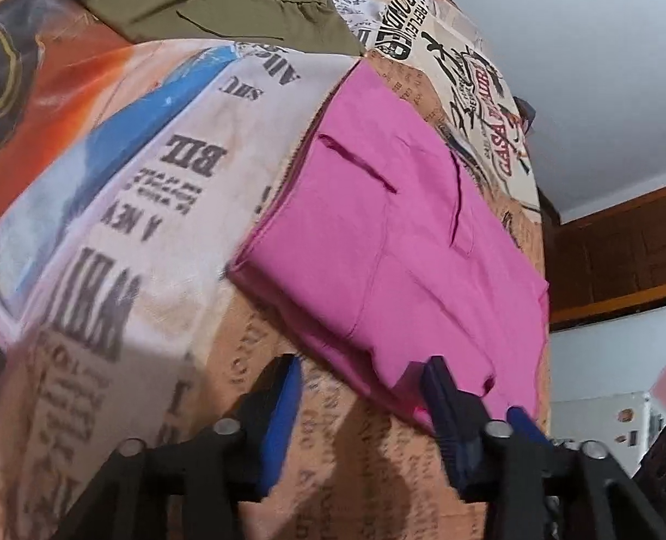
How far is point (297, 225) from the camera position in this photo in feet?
0.376

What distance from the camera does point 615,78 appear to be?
3.220 feet

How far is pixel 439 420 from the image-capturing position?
0.280 feet

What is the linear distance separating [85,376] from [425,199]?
17.6 cm

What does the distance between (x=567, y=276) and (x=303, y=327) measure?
7.454 ft

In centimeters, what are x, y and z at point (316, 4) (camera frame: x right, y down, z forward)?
(-2.9, -31.4, 30.3)

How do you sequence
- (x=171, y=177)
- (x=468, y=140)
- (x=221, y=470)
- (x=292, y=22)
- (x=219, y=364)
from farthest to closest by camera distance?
1. (x=468, y=140)
2. (x=292, y=22)
3. (x=171, y=177)
4. (x=219, y=364)
5. (x=221, y=470)

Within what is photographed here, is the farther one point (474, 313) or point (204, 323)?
point (474, 313)

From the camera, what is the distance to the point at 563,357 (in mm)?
1150

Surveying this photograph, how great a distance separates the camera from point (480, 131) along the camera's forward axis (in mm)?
407

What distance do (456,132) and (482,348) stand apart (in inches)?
8.82

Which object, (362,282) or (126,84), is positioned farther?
(126,84)

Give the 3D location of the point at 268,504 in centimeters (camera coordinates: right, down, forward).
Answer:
(-2.2, 7.2, 8.3)

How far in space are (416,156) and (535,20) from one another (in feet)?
4.929

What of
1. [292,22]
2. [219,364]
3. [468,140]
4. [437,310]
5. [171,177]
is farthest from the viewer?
[468,140]

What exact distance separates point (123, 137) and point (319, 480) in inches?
6.26

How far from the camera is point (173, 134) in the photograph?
0.131 metres

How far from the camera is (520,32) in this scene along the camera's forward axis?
40.05 inches

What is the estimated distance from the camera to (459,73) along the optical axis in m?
0.457

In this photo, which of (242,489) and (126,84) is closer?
(242,489)

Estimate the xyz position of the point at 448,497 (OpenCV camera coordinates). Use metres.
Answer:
(0.048, 0.100, 0.115)

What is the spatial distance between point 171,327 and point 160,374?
0.016 metres

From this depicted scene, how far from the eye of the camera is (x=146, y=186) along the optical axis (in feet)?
0.374
